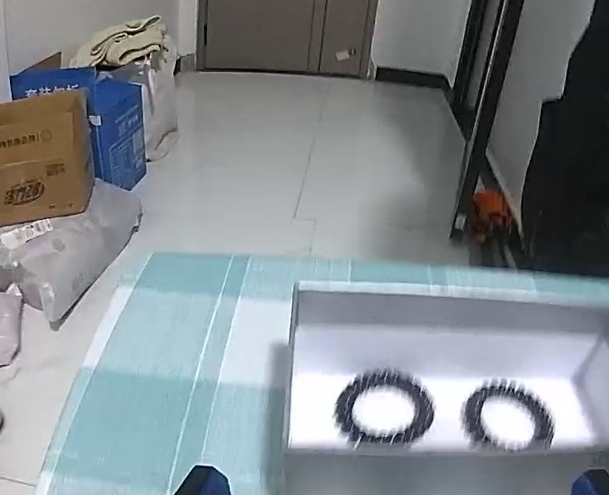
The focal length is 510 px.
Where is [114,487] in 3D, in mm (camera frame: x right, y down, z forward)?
(-94, 107, 211)

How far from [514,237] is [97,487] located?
108.7 cm

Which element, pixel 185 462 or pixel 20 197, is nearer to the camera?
pixel 185 462

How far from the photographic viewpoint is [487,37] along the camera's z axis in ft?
6.164

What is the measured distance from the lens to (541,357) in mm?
264

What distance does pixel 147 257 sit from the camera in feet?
1.208

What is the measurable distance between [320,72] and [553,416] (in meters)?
2.395

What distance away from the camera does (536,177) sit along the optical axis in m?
0.637

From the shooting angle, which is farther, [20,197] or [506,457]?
[20,197]

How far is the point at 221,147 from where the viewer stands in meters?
1.630

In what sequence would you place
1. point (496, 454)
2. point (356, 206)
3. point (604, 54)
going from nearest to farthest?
1. point (496, 454)
2. point (604, 54)
3. point (356, 206)

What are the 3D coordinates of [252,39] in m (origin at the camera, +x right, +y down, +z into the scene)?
(-0.285, -1.019, 2.368)

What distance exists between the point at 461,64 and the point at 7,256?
1.936 metres

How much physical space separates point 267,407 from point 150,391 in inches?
2.58

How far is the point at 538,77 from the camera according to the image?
3.612 feet

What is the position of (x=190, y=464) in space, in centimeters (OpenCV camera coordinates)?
(-5.8, 10.0, 22.6)

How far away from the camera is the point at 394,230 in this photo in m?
1.237

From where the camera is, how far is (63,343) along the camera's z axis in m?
0.877

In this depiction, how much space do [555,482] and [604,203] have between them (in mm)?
413

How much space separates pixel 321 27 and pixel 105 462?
2.388 metres

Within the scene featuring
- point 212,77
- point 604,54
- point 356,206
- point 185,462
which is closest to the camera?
point 185,462

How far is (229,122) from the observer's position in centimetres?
181.4
